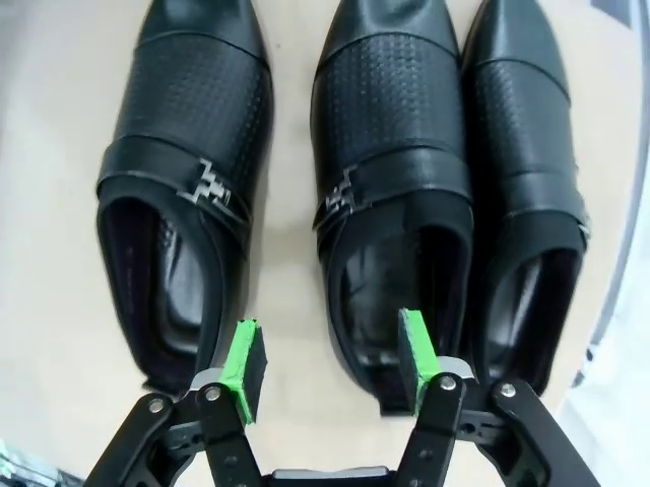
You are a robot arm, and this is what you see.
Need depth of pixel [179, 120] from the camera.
Around 6.8 in.

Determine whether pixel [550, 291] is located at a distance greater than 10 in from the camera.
No.

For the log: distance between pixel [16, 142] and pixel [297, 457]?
Roughly 15.6 in.

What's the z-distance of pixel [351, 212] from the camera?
6.6 in.

